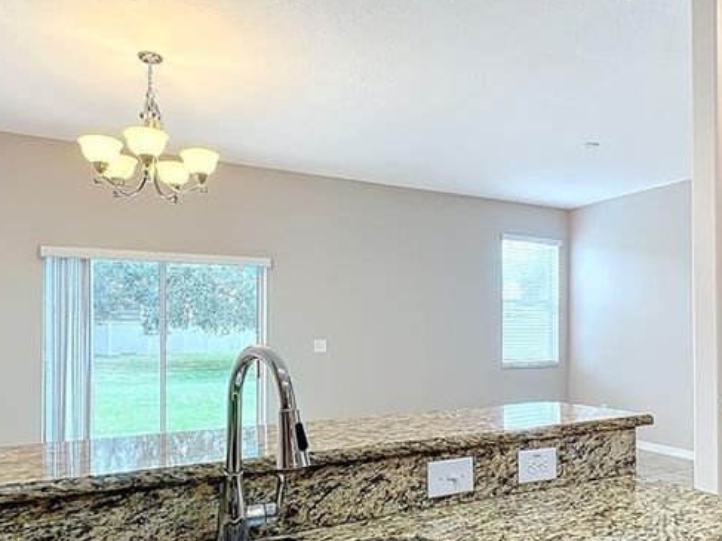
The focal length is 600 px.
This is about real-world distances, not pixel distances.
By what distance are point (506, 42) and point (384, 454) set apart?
2496 millimetres

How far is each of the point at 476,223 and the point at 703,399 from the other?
167 inches

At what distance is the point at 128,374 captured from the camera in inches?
187

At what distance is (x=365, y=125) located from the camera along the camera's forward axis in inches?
169

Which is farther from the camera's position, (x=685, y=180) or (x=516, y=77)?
(x=685, y=180)

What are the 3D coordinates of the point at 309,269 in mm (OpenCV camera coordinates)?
(-453, 17, 5440)

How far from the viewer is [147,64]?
3287mm

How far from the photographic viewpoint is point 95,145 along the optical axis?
10.3 feet

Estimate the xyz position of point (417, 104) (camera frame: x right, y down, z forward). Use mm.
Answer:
(367, -1019, 3885)

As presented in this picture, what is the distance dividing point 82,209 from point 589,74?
3667 mm

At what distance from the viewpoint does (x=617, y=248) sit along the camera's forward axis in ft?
20.4

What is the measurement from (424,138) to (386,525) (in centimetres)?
377

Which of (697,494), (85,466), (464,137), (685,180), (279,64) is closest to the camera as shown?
(85,466)

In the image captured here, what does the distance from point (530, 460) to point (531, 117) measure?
3.21 meters

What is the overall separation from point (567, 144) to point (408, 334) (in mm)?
2295

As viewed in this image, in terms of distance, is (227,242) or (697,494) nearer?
(697,494)

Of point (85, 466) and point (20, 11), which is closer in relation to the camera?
point (85, 466)

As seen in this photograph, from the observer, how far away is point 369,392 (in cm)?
557

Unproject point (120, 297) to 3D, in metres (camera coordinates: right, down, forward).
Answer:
(-1.88, 0.24, 4.80)

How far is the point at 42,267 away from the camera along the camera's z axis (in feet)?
14.9

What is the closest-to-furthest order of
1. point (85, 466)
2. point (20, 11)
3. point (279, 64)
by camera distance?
1. point (85, 466)
2. point (20, 11)
3. point (279, 64)

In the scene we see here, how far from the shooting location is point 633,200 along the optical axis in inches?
239

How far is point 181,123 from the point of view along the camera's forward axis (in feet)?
14.0
